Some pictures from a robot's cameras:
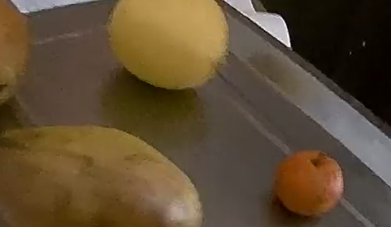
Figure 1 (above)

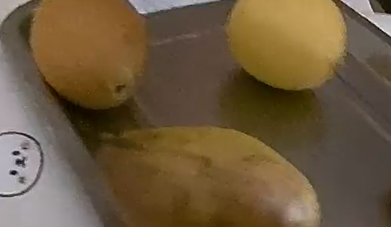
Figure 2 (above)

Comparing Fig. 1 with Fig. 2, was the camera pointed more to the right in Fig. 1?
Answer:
Yes
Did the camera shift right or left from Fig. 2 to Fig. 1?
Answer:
Right
